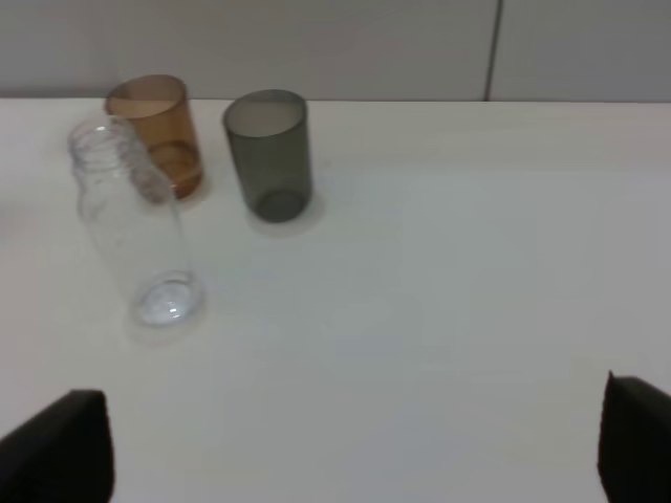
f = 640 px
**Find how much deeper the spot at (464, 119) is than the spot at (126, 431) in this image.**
9.0 inches more distance.

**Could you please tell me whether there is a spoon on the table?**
No, there is no spoon on the table.

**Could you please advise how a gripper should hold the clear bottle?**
Gently, around its body

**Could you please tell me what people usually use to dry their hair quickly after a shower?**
A hair dryer

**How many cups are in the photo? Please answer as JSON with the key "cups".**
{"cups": 2}

